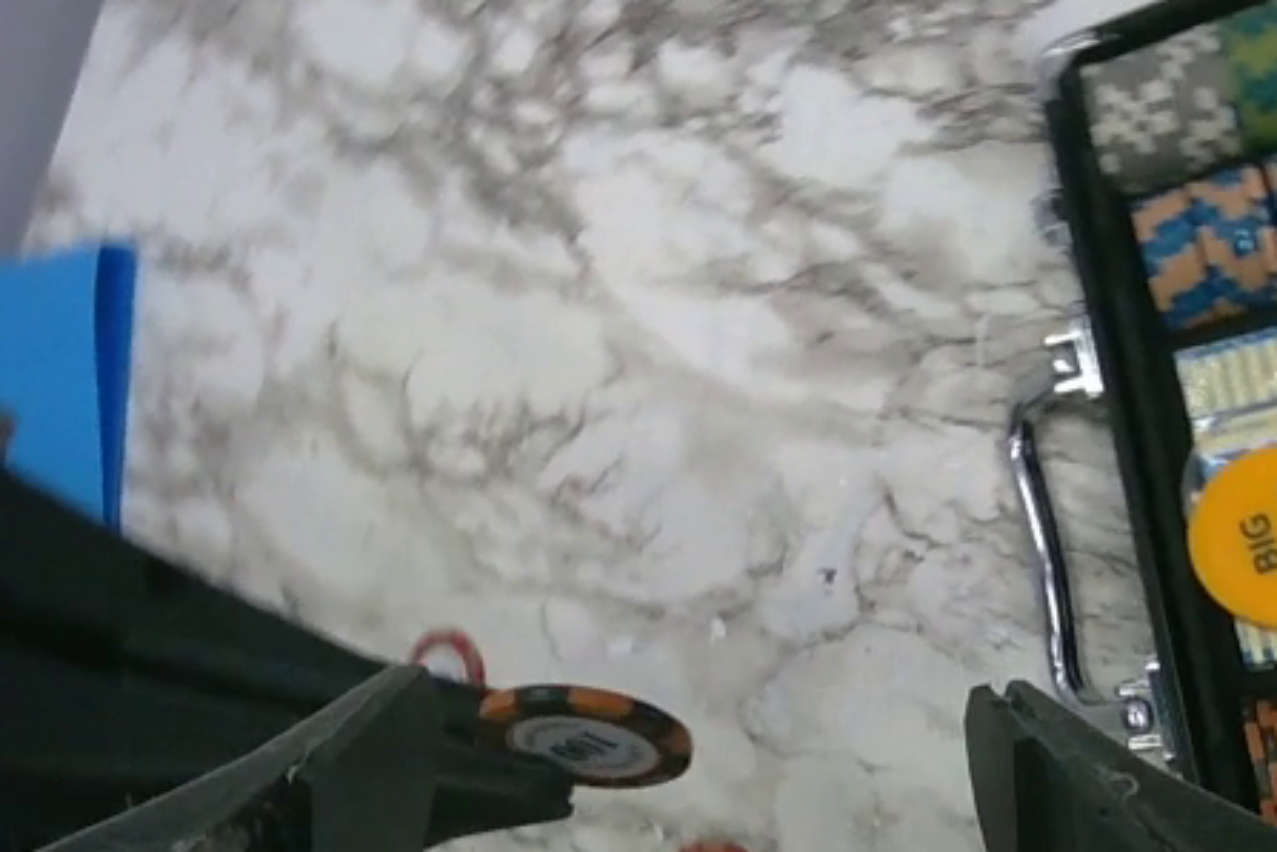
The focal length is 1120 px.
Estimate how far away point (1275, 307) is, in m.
0.309
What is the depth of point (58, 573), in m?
0.195
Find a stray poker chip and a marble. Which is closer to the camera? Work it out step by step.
Stray poker chip: pixel (612, 739), depth ≈ 20.1 cm
Marble: pixel (598, 293), depth ≈ 44.1 cm
Comparison: 20.1 < 44.1
Answer: stray poker chip
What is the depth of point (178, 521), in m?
0.538
